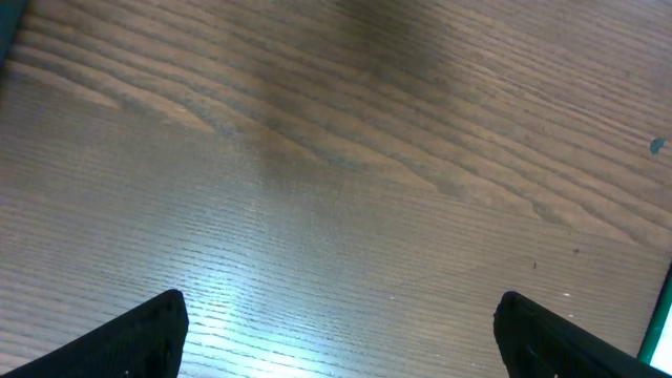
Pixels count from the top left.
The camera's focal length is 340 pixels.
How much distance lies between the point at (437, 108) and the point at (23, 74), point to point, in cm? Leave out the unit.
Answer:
27.0
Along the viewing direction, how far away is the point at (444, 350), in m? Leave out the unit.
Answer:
0.257
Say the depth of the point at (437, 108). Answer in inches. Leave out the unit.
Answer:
9.8
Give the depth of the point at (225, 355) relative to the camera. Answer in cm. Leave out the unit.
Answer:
23.3
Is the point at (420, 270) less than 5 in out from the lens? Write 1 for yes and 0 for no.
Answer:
0
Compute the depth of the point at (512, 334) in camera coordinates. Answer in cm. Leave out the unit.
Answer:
8.6
